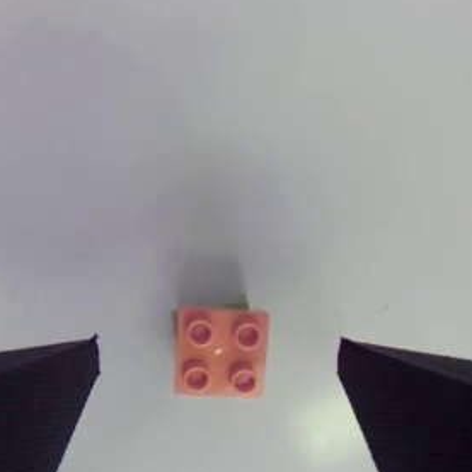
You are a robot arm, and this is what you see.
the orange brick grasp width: 31 millimetres
